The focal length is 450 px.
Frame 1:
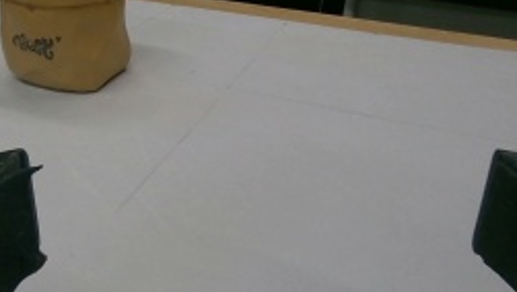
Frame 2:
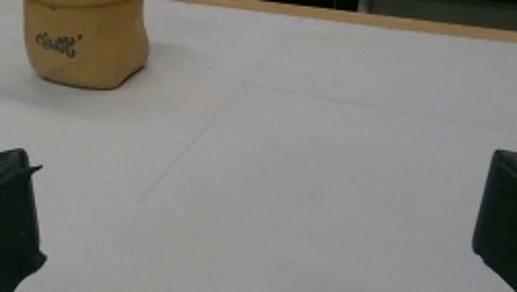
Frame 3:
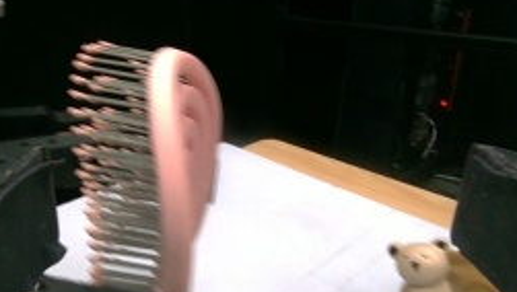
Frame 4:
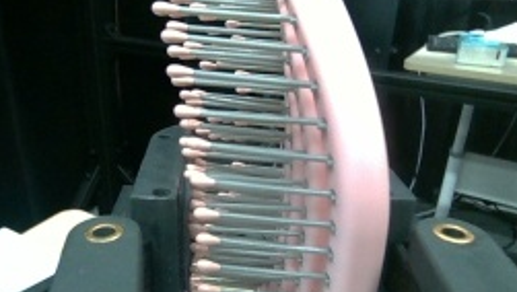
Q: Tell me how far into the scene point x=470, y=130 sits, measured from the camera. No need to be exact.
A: Approximately 149 centimetres
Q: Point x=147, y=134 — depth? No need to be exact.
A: Approximately 146 centimetres
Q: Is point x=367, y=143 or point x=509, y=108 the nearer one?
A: Point x=367, y=143
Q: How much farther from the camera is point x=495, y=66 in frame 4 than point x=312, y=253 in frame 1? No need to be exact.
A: 86 centimetres
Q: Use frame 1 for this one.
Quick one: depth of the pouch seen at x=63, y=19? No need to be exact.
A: Approximately 26 centimetres
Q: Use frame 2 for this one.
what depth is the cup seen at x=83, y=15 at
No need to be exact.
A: Approximately 27 centimetres
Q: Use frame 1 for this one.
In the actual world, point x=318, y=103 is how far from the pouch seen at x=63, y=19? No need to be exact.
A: Approximately 17 centimetres
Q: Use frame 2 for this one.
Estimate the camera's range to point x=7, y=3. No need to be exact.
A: Approximately 45 centimetres
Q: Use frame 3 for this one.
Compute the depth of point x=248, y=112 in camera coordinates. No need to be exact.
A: Approximately 168 centimetres
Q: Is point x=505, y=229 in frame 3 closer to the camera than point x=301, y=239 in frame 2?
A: Yes
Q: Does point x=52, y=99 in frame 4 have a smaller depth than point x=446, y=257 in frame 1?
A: No
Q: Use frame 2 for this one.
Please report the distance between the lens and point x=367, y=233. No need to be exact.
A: Approximately 20 centimetres
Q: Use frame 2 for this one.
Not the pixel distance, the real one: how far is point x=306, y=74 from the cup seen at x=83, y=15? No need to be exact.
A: Approximately 16 centimetres
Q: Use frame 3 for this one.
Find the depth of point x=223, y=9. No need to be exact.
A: Approximately 149 centimetres
